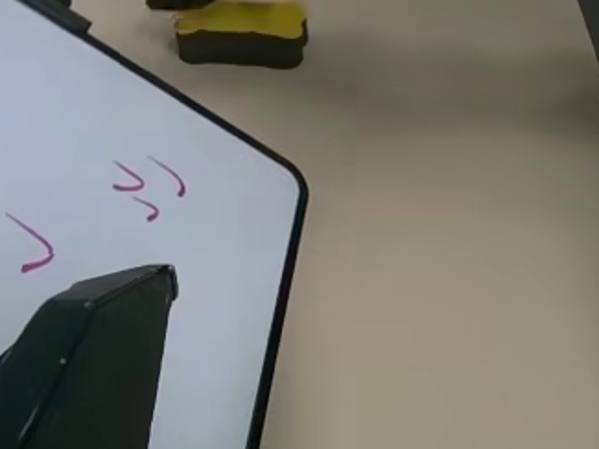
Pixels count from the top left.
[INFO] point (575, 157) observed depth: 32.9 centimetres
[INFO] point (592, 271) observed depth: 28.6 centimetres
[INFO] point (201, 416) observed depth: 21.4 centimetres
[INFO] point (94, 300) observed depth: 7.9 centimetres
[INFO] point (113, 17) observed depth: 40.5 centimetres
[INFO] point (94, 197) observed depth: 23.2 centimetres
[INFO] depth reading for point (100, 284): 9.5 centimetres
